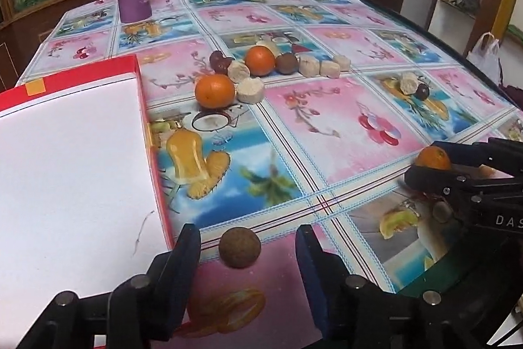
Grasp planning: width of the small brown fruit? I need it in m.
0.023
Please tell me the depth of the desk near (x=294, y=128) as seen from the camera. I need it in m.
0.227
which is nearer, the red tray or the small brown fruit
small brown fruit
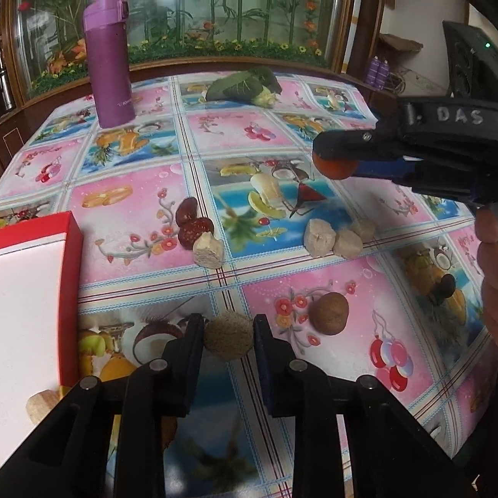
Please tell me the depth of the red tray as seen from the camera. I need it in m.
0.139
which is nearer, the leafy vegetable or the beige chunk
beige chunk
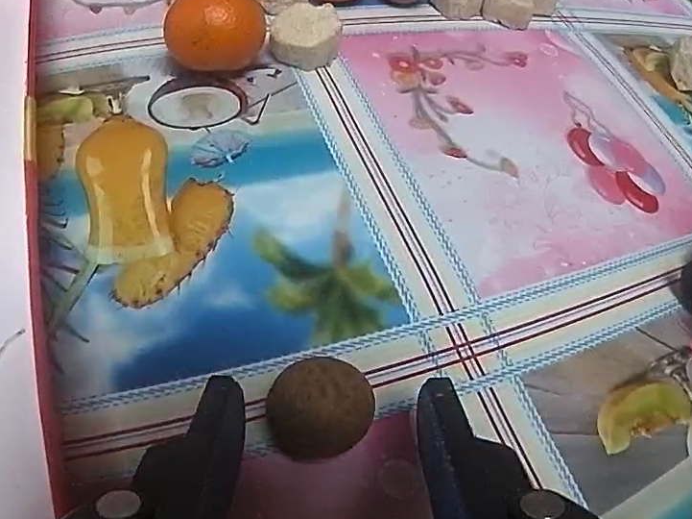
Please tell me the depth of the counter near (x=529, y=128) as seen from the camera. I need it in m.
0.215
